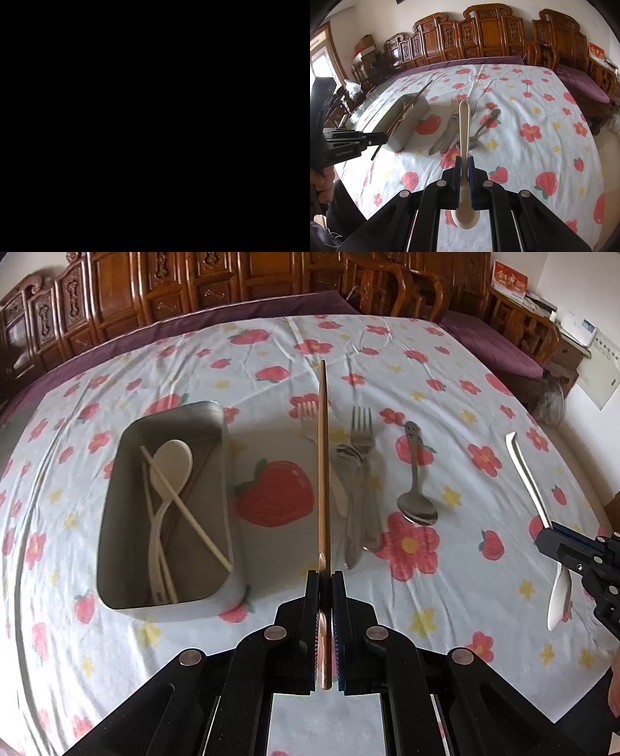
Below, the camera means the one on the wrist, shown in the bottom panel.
how far away is the metal spoon at column 417, row 492 from the camera in this shot
In centimeters, please. Tell me briefly. Around 27.4 centimetres.
Which is further into the scene, the flowered tablecloth at column 438, row 354 or the knife at column 357, row 491? Tell me briefly. Farther: the flowered tablecloth
What's the distance from my viewpoint to the spot at column 276, row 522? In centimeters, please. Tell me briefly. About 25.4 centimetres from the camera.
Tell me how far it is between the knife at column 357, row 491 and the flowered tablecloth at column 438, row 354. In centimeters, please. Tell me briefly. Looks like 41.2 centimetres.
For the log: distance between the metal spoon at column 417, row 492 and the spot at column 369, row 398? In centimeters, please. Tell me briefly. That's roughly 16.0 centimetres.
Along the viewing direction, how far away is the spot at column 369, row 398? In centimeters, please. Tell me briefly. It's 35.5 centimetres away.
What distance separates the spot at column 292, row 741 from the camera? In centimeters, please. Tell me briefly. I'd estimate 15.3 centimetres.
